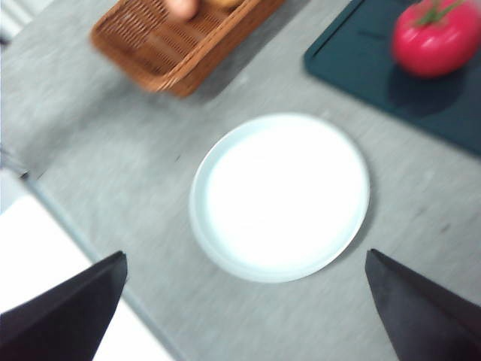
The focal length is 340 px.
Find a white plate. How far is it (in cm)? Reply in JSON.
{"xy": [279, 193], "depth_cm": 36.3}
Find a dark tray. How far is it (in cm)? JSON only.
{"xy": [349, 56], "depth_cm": 40.9}
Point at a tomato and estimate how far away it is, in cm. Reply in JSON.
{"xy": [437, 37], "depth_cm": 32.0}
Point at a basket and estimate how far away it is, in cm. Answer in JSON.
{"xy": [166, 54], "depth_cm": 49.8}
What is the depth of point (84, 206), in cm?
43.6
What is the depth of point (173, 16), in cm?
52.0
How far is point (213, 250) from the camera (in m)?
0.344
